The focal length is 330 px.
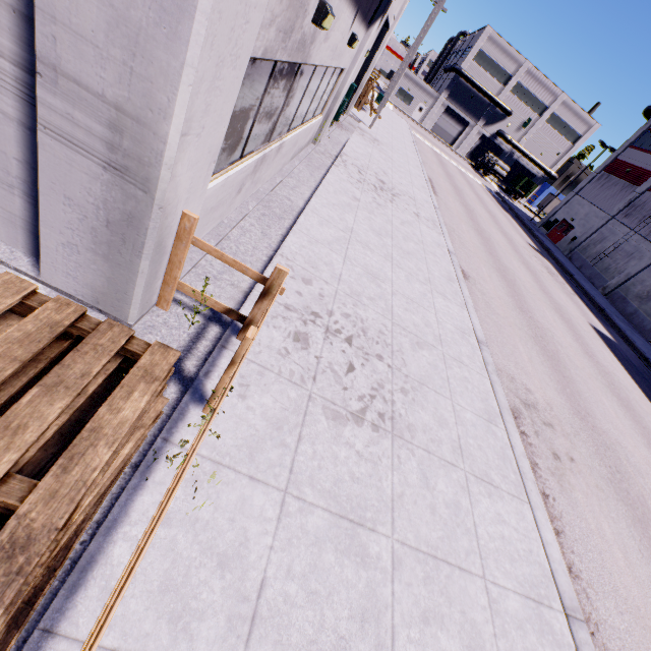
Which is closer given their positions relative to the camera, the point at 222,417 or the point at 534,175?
the point at 222,417

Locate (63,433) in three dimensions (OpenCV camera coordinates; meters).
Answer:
(-1.53, 0.63, 1.91)

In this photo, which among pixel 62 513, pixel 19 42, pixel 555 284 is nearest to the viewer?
pixel 62 513

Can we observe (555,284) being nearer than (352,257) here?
No

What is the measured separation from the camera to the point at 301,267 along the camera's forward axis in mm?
5863

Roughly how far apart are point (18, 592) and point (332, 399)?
3150mm

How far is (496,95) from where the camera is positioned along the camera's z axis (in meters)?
53.9

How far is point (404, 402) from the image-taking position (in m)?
4.86

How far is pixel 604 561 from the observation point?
5.26m

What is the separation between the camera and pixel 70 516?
4.94 feet

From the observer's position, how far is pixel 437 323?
23.8 feet

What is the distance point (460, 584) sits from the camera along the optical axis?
3391 millimetres

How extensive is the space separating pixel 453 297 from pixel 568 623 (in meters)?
6.62

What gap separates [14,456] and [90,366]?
0.52 metres

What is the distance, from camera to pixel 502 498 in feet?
15.0

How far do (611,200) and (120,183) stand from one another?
4453 centimetres

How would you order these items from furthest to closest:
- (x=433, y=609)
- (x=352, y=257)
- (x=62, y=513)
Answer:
(x=352, y=257)
(x=433, y=609)
(x=62, y=513)

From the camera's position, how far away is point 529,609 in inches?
143

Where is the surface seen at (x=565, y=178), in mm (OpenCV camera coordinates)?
(50228, -30819, 68250)

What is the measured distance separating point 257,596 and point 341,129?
19.1m

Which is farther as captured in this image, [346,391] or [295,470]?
[346,391]

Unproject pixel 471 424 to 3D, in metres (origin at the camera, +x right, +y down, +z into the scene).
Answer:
(2.41, 1.64, 5.38)

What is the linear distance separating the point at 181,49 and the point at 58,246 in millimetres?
2130
